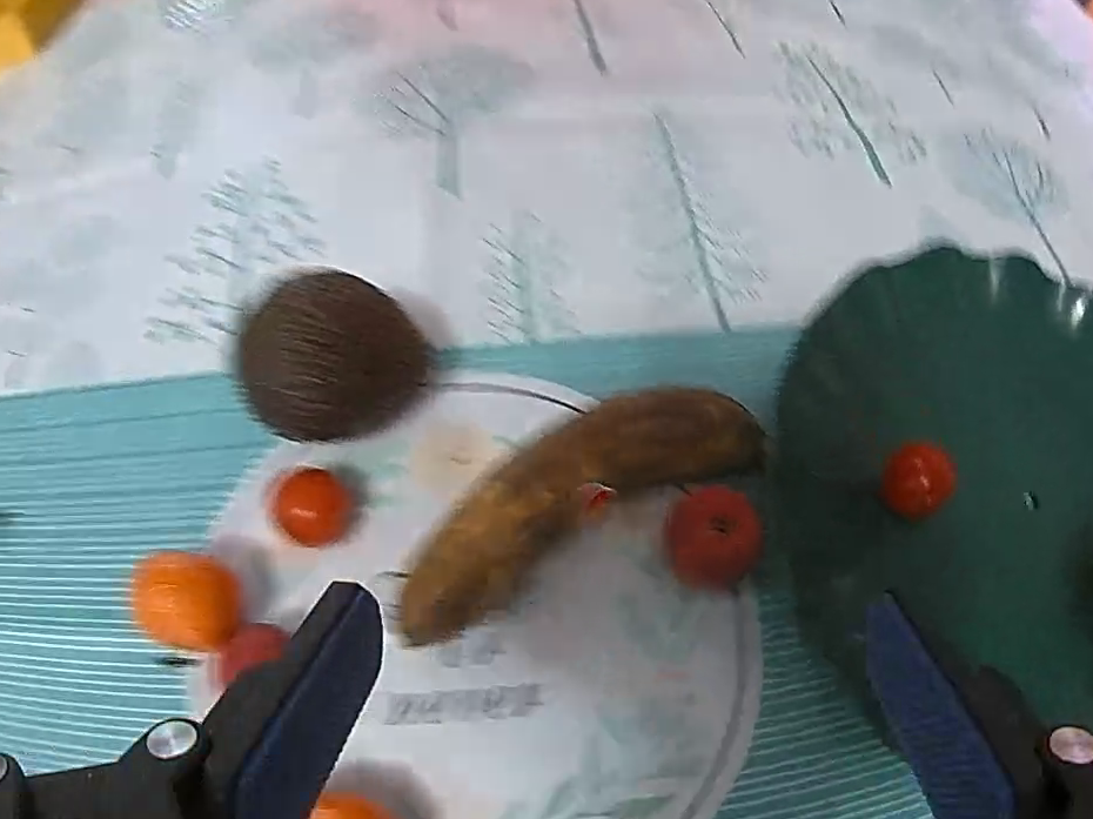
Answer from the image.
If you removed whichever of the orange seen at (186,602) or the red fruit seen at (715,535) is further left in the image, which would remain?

the red fruit

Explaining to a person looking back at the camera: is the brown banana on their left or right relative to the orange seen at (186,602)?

left

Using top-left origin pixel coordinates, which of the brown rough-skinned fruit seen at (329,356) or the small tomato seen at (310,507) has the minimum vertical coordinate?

the brown rough-skinned fruit

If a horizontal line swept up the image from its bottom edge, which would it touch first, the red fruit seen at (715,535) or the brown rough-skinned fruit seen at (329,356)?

the red fruit

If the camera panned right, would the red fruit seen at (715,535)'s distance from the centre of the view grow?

no

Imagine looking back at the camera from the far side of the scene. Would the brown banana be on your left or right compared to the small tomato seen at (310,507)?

left

